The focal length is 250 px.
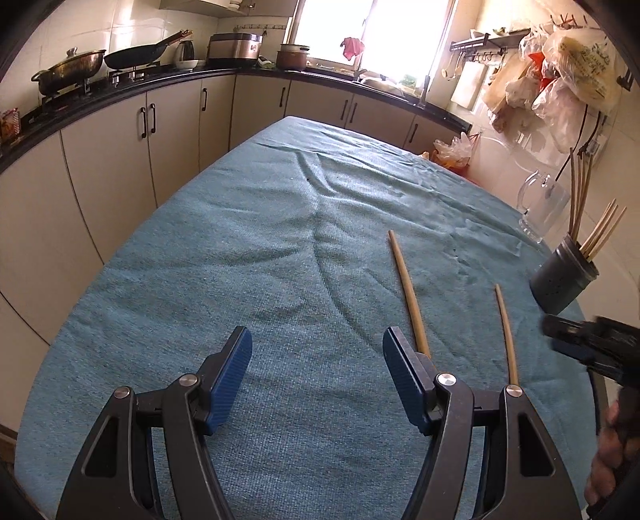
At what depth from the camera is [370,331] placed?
0.156 m

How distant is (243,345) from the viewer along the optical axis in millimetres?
101

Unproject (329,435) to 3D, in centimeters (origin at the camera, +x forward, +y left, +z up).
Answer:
(10.4, -0.6, -8.6)

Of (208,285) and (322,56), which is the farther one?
(322,56)

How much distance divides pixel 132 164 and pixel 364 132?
1193 millimetres

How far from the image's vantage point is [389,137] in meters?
1.247

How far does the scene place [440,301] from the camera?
0.192 metres

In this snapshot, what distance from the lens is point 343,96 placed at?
44.23 inches

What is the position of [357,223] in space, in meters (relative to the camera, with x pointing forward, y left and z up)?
(0.238, -0.038, 0.043)

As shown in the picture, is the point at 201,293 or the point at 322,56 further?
the point at 322,56

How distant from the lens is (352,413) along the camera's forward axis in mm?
115

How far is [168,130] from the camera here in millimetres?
792

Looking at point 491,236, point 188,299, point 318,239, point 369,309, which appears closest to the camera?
point 188,299

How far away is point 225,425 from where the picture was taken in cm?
9.5

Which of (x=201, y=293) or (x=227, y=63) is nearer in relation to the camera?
(x=201, y=293)

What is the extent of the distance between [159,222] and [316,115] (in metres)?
1.351

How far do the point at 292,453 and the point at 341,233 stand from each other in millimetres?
177

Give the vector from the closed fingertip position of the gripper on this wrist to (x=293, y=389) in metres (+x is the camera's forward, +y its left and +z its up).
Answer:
(-0.012, 0.013, -0.030)

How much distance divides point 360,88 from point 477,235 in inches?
47.68

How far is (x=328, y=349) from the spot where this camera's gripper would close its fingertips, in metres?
0.019

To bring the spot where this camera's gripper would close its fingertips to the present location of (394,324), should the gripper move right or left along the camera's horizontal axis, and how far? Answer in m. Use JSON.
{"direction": "right", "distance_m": 0.054}

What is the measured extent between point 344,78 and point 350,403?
190.1 centimetres

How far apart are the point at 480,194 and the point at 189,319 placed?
589mm

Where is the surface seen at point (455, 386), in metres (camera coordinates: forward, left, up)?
(0.068, -0.047, -0.041)

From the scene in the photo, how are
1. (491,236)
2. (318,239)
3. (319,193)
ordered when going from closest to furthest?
(318,239) < (319,193) < (491,236)

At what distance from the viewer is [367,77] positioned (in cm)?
123.2

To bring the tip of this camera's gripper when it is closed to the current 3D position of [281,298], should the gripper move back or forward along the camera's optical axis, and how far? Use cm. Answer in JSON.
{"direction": "forward", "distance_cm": 2.7}
